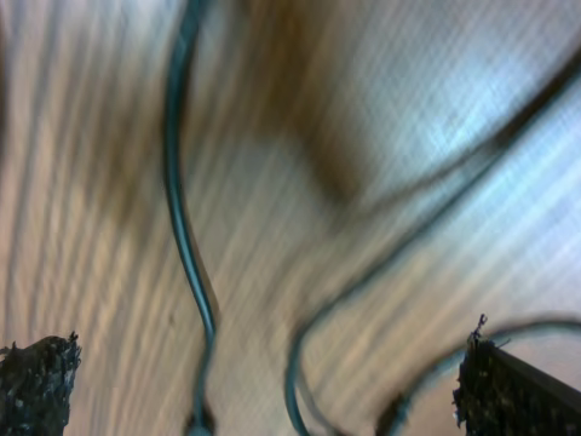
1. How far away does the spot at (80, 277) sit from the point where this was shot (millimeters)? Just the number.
140
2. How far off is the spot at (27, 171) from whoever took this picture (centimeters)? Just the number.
11.4
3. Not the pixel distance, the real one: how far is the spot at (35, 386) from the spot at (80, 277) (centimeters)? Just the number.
6.9
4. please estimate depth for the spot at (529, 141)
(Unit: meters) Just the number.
0.114
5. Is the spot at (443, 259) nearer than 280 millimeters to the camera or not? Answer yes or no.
yes
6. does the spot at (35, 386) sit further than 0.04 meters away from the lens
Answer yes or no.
yes
